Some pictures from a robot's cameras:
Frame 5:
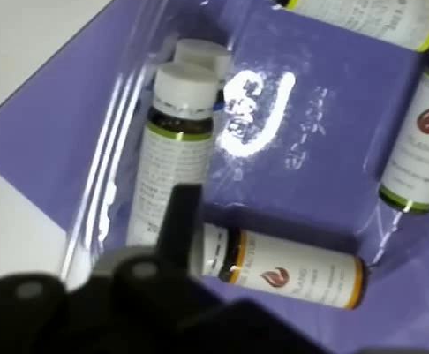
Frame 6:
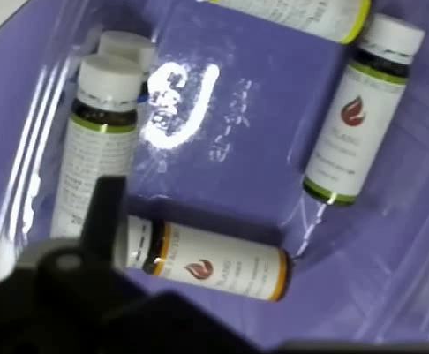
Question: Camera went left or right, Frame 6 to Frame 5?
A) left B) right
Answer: A) left

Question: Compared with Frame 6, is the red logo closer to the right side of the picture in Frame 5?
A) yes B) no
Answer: A) yes

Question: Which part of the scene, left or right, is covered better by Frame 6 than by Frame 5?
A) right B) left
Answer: A) right

